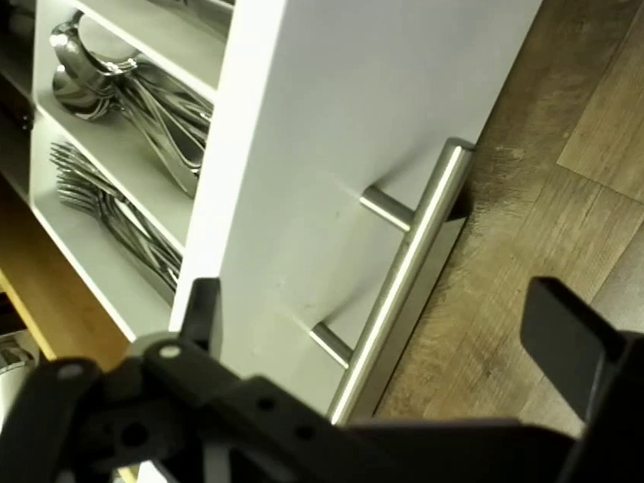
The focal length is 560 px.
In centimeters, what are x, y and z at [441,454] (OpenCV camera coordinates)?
(1.9, 3.4, 9.2)

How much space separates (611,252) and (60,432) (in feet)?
3.298

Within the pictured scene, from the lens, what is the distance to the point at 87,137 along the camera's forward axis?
0.414m

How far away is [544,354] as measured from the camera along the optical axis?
0.156m

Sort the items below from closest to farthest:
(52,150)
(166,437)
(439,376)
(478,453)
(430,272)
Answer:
(478,453), (166,437), (52,150), (430,272), (439,376)

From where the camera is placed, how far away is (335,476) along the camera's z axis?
7.4cm

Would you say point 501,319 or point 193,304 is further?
point 501,319

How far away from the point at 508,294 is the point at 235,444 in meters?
1.069

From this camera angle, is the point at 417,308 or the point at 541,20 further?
the point at 417,308

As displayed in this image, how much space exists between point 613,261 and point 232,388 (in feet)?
3.237

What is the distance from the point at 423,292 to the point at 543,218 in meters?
0.258

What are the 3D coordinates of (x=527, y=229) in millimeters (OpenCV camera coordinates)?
(364, -22, 1040)

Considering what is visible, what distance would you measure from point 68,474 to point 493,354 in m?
1.135

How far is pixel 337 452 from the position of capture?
0.080m

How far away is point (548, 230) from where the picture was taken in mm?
1018

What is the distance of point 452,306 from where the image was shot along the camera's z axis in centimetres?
118.2

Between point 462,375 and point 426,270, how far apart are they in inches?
10.52

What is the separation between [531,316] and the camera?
0.534 feet

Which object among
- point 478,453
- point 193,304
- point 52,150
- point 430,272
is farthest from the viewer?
point 430,272

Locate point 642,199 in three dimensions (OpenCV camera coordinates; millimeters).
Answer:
(488, -64, 912)

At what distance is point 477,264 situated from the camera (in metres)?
1.122

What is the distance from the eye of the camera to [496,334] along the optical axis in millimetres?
1124

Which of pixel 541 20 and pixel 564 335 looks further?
pixel 541 20
